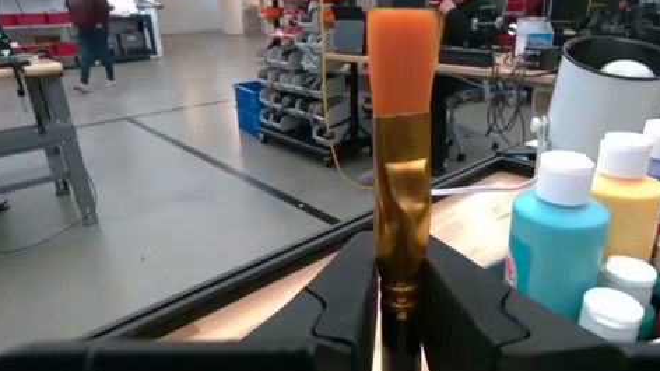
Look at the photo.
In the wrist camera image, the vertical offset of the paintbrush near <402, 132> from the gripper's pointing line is 3.4 cm up.
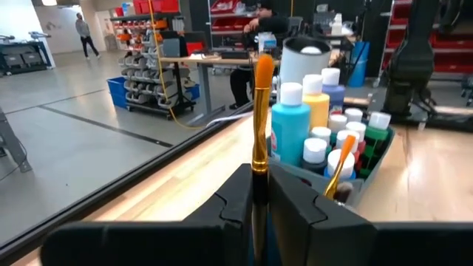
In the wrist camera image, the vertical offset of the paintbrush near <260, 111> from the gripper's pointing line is 3.1 cm up.
